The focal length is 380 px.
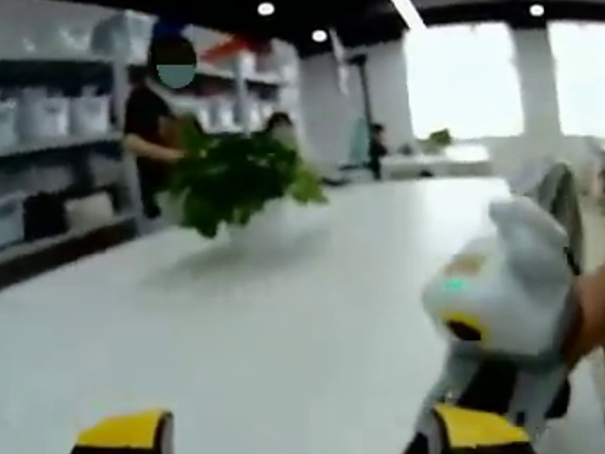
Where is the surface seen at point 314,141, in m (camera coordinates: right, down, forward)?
(0.173, -1.242, 5.461)

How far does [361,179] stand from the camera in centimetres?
208.3

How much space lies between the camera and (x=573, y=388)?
0.276 m

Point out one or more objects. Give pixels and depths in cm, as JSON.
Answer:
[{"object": "green plant", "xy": [234, 175], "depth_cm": 75.4}]

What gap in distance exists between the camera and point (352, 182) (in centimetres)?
196.1

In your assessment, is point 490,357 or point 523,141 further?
point 523,141

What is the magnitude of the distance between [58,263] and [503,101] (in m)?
5.129

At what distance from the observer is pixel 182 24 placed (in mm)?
3340

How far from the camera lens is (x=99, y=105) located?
2.079m

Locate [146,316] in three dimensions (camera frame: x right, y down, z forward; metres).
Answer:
(-0.255, 0.146, 0.579)

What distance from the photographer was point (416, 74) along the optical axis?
475.5cm

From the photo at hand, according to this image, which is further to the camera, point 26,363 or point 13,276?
point 13,276

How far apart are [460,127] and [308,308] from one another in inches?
188.34

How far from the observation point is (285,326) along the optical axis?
0.505 metres

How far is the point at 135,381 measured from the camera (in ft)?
1.290

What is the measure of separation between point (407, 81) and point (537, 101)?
5.907 ft

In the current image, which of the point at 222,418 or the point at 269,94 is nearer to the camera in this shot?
the point at 222,418

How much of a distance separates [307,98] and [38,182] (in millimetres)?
4056
